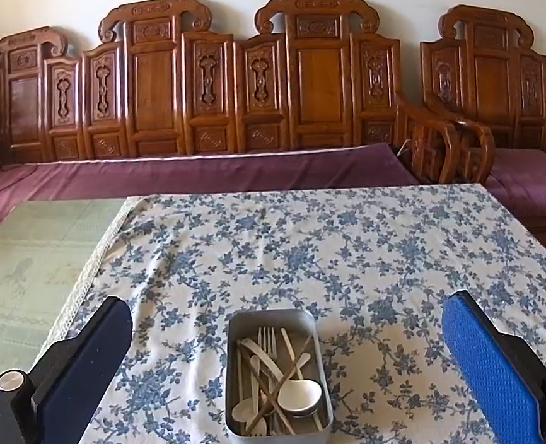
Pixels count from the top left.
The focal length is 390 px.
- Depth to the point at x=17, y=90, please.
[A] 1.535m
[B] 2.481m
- [A] 1.535m
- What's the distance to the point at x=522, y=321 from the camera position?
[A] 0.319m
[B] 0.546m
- [B] 0.546m
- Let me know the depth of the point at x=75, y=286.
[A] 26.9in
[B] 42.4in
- [A] 26.9in
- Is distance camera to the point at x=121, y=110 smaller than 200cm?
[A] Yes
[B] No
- [A] Yes
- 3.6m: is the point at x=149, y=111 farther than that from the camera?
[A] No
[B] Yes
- [A] No
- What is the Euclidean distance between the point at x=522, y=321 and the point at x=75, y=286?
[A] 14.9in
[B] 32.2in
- [B] 32.2in
